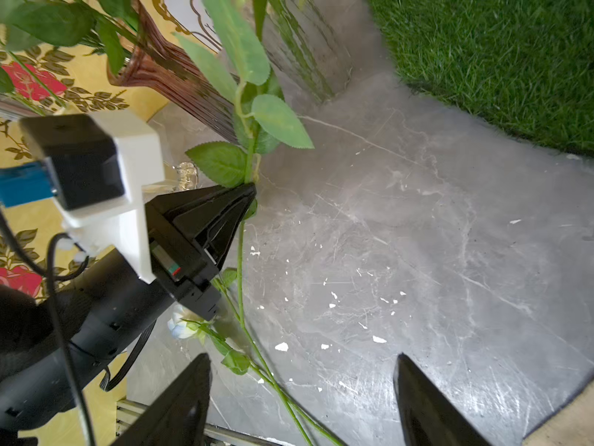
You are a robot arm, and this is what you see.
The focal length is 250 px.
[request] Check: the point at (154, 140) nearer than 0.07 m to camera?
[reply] No
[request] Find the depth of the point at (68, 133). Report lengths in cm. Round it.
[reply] 11 cm
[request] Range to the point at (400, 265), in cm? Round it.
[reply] 30 cm
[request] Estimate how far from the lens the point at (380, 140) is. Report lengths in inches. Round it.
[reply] 13 in
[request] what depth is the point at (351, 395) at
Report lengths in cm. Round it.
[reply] 32 cm
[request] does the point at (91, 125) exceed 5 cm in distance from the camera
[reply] Yes
